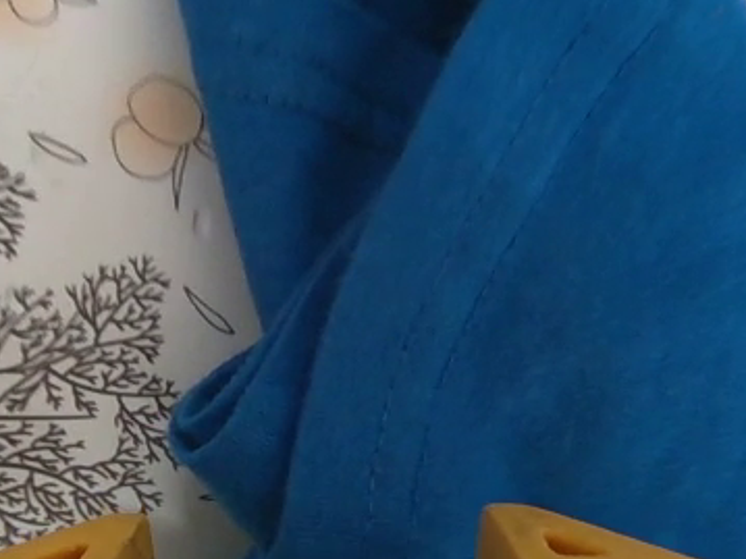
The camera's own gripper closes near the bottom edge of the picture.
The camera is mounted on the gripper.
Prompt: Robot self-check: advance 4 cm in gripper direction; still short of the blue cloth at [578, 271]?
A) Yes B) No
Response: B

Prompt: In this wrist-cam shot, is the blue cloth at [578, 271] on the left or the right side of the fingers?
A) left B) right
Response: B

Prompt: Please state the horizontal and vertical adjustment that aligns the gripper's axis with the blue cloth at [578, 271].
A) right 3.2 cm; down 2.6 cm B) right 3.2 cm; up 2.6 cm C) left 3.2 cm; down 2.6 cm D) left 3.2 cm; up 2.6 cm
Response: B

